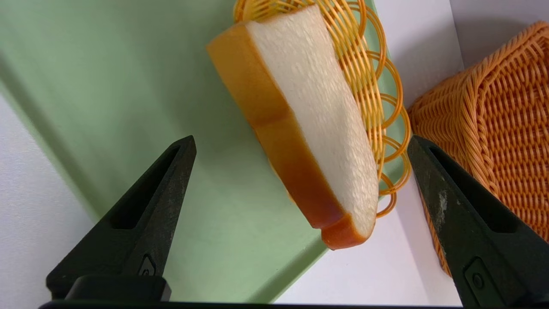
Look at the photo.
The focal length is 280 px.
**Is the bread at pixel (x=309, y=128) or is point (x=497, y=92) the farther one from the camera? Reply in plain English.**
Checking the bread at pixel (x=309, y=128) against point (x=497, y=92), the farther from the camera turns out to be point (x=497, y=92).

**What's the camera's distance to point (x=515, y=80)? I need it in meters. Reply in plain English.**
Along the camera's viewing axis, point (x=515, y=80) is 0.314 metres out.

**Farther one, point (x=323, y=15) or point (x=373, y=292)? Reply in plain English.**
Given point (x=323, y=15) and point (x=373, y=292), the farther one from the lens is point (x=373, y=292).

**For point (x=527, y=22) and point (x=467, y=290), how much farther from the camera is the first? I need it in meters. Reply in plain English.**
The depth of point (x=527, y=22) exceeds that of point (x=467, y=290) by 0.220 metres.

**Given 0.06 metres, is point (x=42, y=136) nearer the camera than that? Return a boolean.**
False

